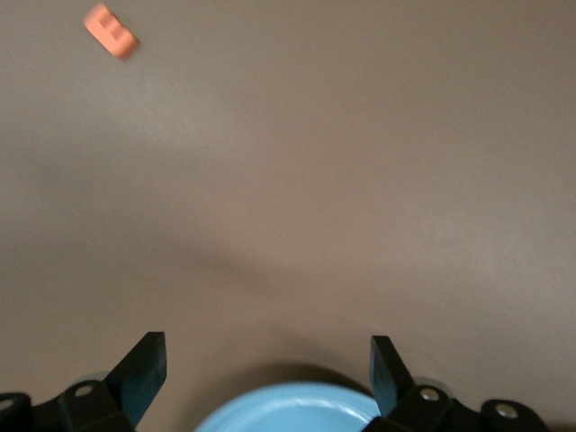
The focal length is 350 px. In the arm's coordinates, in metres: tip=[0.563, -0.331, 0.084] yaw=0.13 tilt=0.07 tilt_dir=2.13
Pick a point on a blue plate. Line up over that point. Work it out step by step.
Blue plate: at (297, 407)
Going straight down, the gripper lands at: (280, 302)
Gap right in the image ≈ 0.010 m
Gap up in the image ≈ -0.074 m
Image right, in the arm's axes = (cos(yaw), sin(yaw)) = (cos(0.13), sin(0.13)) = (0.992, 0.130)
Image up, in the arm's axes = (-sin(yaw), cos(yaw)) = (-0.130, 0.992)
Move = gap right * image right + gap up * image up = 0.010 * (0.992, 0.130) + (-0.074) * (-0.130, 0.992) = (0.020, -0.072) m
New position = tip + move = (0.563, -0.331) + (0.020, -0.072) = (0.583, -0.403) m
Distance to move = sqrt(0.020^2 + (-0.072)^2) = 0.075 m
Lined up to begin with (within 0.02 m)? 0.075 >= 0.02, so no
